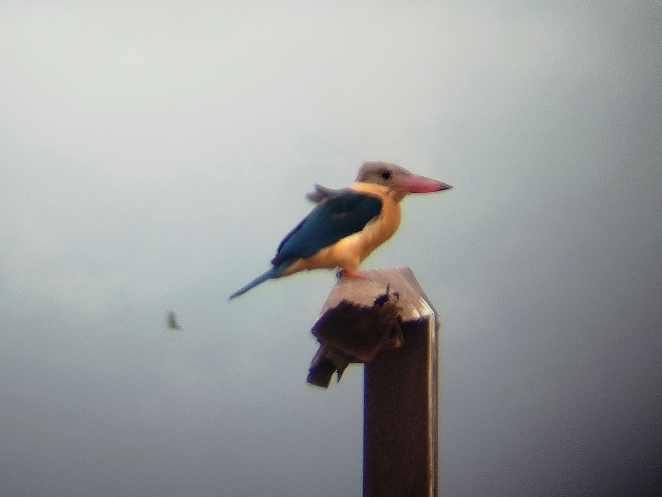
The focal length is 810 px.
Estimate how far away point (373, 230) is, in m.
1.15
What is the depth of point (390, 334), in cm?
79.4
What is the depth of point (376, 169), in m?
1.21
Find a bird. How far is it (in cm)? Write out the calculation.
Location: (347, 222)
Edges: (231, 298), (418, 175)
Size in pixels = √((418 − 231)² + (298 − 175)²) = 224 px
True size ≈ 32.0 cm
Depth = focal length × true size / size in pixels = 810 × 32.0 / 224 = 115.7 cm
